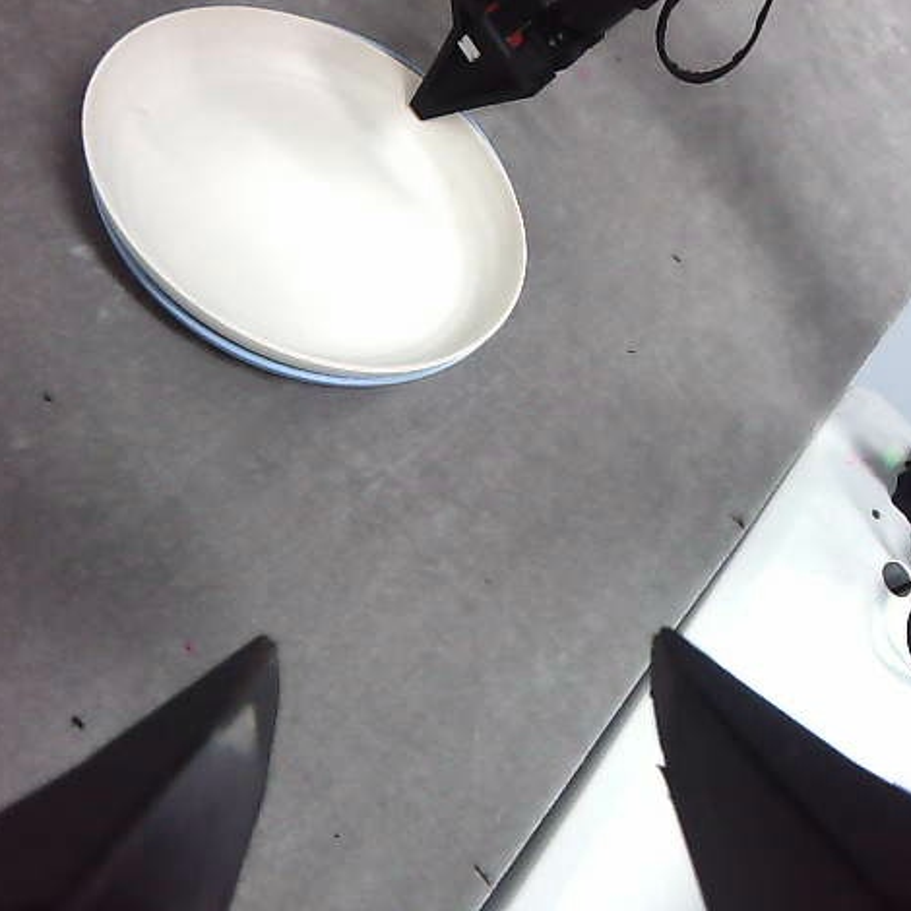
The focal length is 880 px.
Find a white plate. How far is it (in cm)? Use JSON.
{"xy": [340, 233], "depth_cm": 42.2}
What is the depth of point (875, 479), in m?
0.518
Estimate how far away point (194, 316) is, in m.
0.363
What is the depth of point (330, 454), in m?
0.380
